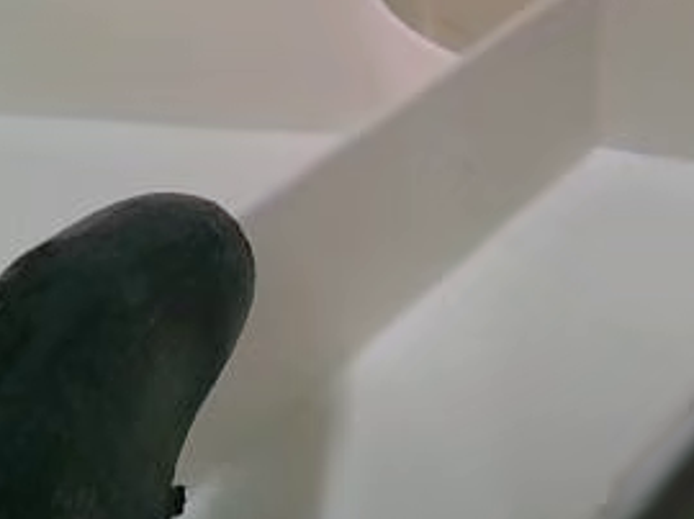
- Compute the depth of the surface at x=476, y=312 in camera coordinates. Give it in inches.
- 5.4 in
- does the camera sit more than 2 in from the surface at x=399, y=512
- Yes
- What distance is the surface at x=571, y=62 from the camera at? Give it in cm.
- 14.2 cm
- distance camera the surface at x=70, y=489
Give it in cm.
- 6.9 cm
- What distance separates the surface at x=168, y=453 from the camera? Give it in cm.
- 8.6 cm
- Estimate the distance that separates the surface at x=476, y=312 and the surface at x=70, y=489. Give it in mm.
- 76 mm
